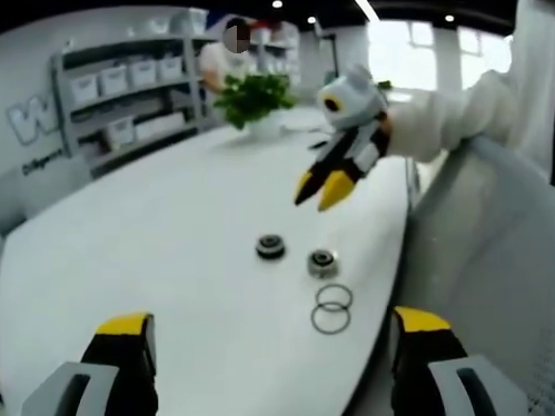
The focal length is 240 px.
How far is the surface at (264,154) from where the picture was taken?
Options: 0.812 m | 1.443 m
0.812 m
Please verify whether the lens is less than 4 m from the surface at (171,132).
Options: Yes | No
Yes
How far away does the surface at (376,248) sit from the point where this was shot?
Options: 0.233 m | 0.163 m | 0.332 m | 0.115 m
0.332 m
